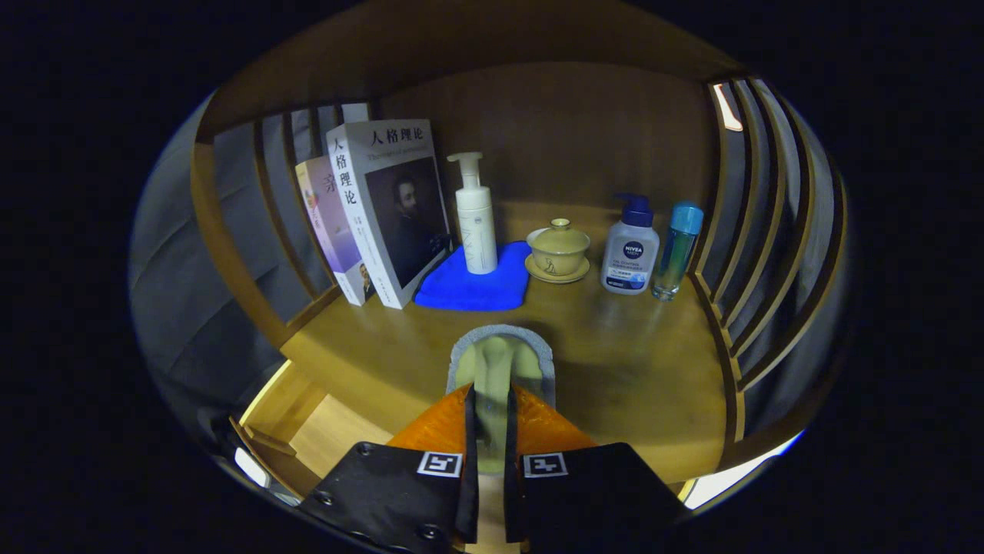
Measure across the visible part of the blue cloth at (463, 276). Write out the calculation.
True size ≈ 13.4 cm
Edge pixels: (426, 276), (528, 276)
Size in the image = 528 − 426 = 102 px
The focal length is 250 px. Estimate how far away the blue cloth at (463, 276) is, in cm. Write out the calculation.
Depth = focal length × true size / size in the image = 250 × 13.4 / 102 = 32.8 cm
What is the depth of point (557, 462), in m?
0.056
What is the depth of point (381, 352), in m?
0.255
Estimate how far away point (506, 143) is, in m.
0.307
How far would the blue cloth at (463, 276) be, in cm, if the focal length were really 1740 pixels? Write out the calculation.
Depth = focal length × true size / size in the image = 1740 × 13.4 / 102 = 228.6 cm
